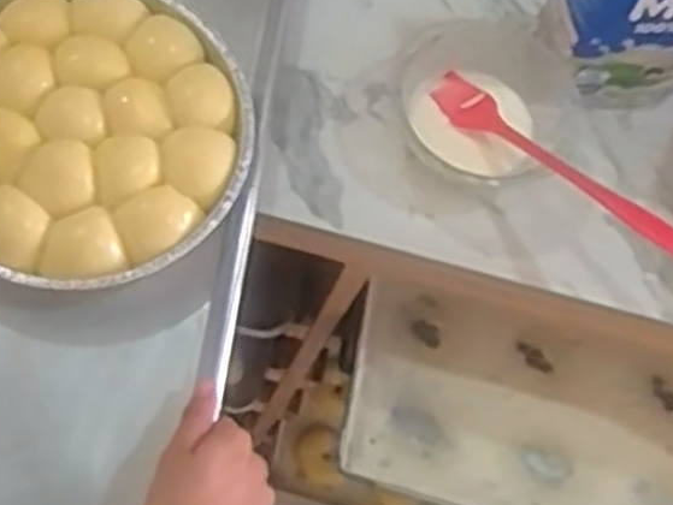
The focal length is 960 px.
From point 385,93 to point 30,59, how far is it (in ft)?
0.800

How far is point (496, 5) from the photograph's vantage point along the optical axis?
0.728 meters

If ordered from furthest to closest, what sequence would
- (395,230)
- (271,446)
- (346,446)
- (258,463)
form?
(271,446) → (346,446) → (395,230) → (258,463)

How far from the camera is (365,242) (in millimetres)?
639

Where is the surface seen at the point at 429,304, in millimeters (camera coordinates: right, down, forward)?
(71, 40, 793)

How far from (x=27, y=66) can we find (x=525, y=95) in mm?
334

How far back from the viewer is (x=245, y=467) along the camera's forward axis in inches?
20.87

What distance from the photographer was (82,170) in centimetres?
56.6

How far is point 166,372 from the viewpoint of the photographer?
576mm

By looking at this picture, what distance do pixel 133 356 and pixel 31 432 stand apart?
0.073 metres

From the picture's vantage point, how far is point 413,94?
658 millimetres

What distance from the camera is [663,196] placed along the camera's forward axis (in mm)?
697

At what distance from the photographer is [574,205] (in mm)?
654

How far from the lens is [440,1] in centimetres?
71.7

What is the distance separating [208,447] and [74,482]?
0.090 metres

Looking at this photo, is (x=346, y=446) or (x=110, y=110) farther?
(x=346, y=446)

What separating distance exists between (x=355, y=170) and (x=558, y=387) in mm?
259

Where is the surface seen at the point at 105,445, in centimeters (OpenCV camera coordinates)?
(-13.5, 11.2, 55.7)

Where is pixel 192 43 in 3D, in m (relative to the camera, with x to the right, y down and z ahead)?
(-0.094, -0.137, 0.614)

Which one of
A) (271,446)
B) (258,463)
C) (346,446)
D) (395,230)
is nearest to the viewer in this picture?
(258,463)

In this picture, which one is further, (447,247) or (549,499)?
(549,499)

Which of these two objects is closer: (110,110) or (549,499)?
(110,110)

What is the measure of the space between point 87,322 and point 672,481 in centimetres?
46.3
